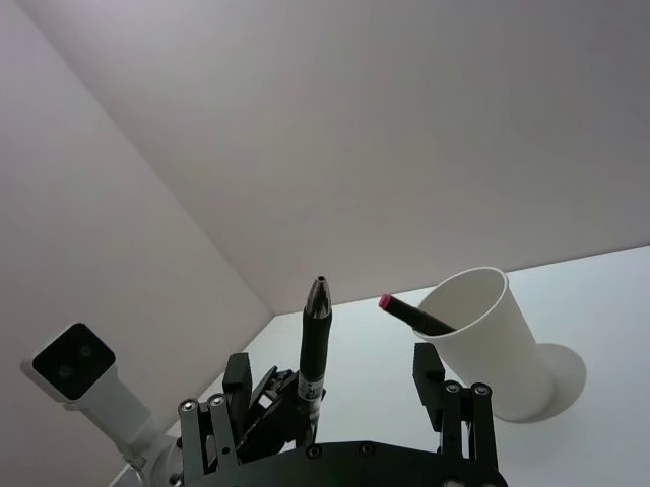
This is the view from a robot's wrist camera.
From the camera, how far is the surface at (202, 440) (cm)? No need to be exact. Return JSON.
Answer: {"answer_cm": 14}
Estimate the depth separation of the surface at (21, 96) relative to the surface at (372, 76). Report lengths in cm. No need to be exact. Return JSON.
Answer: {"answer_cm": 24}
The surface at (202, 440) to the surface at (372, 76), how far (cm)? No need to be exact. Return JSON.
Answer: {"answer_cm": 45}
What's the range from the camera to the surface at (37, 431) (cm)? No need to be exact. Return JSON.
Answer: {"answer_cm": 64}
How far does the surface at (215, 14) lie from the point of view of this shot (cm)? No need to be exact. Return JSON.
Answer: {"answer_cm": 55}
